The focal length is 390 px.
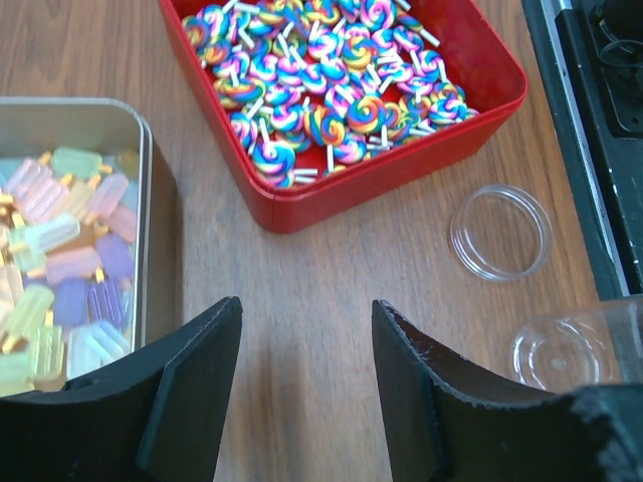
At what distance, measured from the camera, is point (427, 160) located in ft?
0.80

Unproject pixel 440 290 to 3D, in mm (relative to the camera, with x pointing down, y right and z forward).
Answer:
(30, 73, 252)

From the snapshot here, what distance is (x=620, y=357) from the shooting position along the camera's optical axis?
255 millimetres

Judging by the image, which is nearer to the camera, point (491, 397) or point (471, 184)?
point (491, 397)

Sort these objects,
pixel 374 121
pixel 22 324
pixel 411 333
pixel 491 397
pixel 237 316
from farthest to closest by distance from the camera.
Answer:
1. pixel 374 121
2. pixel 22 324
3. pixel 237 316
4. pixel 411 333
5. pixel 491 397

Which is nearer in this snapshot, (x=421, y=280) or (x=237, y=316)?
(x=237, y=316)

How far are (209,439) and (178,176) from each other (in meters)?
0.19

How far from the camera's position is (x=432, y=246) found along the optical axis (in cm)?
26.1

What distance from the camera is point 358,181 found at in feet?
0.71

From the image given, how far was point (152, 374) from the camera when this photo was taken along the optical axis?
78 mm

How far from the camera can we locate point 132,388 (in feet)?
0.23

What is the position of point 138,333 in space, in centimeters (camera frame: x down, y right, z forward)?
(3.9, -8.2, 16.9)

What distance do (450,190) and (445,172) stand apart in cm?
1.4

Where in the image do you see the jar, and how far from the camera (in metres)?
(568, 351), 0.251 metres

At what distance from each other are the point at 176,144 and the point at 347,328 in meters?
0.16

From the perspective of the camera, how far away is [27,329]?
204 millimetres

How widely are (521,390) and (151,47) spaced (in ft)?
1.03

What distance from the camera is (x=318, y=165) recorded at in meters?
0.26
